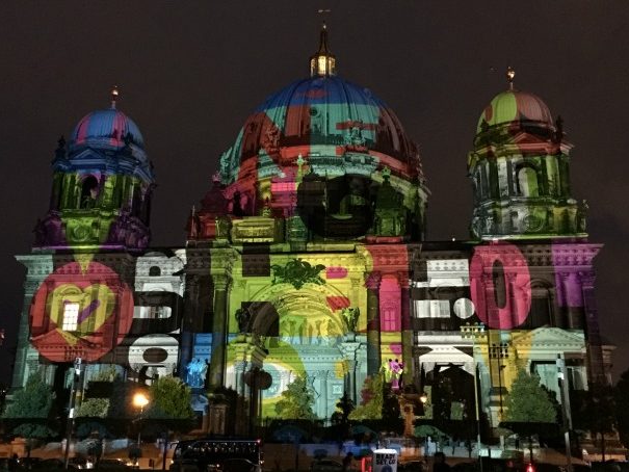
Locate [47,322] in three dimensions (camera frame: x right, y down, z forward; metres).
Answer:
(-21.78, 7.08, 58.89)

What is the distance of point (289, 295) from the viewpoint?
185 ft

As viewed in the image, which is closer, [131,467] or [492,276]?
[131,467]

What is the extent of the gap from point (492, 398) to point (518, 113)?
24.4 metres

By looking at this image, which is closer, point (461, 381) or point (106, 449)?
point (106, 449)

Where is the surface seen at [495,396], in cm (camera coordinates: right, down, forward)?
(1292, 1147, 5158)

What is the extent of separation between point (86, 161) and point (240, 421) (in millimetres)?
27494

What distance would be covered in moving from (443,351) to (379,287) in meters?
7.21

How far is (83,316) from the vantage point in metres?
59.0

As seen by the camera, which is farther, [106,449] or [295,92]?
[295,92]

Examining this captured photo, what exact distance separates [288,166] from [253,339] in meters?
20.4

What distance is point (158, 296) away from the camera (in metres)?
59.9

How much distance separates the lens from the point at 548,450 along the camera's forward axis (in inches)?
1678

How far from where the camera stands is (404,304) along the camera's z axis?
52.4 meters

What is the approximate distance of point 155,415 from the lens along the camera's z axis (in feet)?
145

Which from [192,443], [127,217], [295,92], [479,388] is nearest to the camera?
[192,443]

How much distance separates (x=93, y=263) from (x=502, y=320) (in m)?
33.2

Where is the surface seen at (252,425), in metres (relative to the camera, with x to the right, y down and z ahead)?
(-4.66, 14.17, 53.94)

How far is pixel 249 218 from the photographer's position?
58629mm

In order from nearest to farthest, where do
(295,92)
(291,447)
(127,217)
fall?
(291,447), (127,217), (295,92)

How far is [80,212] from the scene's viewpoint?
61.8 m

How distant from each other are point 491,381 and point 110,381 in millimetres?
27573

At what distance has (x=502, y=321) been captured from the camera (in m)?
54.3
